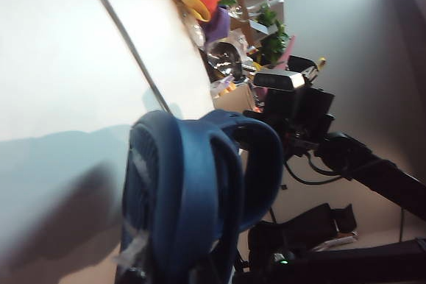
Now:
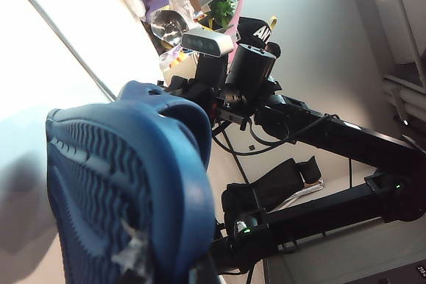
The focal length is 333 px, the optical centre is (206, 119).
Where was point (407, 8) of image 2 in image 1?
out of view
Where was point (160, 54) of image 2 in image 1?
[212, 81]
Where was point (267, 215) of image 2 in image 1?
[307, 252]
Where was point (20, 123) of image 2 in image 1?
[98, 128]
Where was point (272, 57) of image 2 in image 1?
[331, 94]
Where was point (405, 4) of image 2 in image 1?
out of view
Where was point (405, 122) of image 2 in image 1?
out of view
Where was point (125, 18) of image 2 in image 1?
[186, 46]
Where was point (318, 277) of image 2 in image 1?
out of view
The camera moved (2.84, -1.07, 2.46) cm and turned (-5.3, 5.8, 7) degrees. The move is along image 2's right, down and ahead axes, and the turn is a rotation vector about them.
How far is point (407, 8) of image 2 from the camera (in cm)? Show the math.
Same point in image 1: out of view, so can't triangulate
Depth by eye ≈ 339.7 cm
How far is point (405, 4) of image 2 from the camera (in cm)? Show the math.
Same point in image 1: out of view, so can't triangulate
Depth by eye ≈ 337.9 cm
